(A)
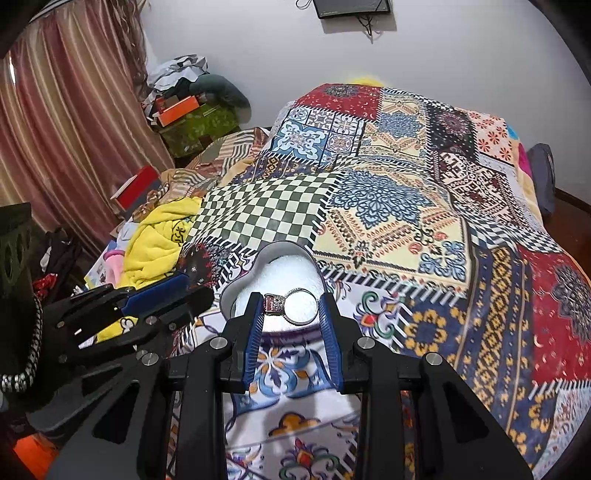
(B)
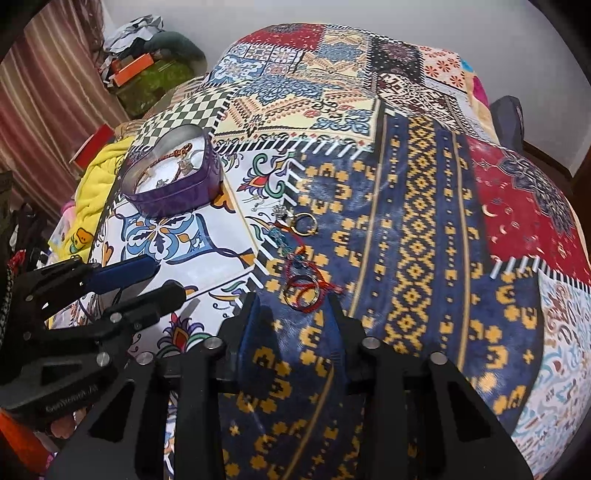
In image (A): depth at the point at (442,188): 310 mm.
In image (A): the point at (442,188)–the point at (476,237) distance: 150 mm.
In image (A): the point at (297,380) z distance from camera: 170 mm.
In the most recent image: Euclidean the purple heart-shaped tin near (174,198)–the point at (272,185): 84 mm.
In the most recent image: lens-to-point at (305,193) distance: 174 mm.
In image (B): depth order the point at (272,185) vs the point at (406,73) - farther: The point at (406,73).
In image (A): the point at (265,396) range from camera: 163 mm.
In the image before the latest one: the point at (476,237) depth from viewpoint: 195 mm.
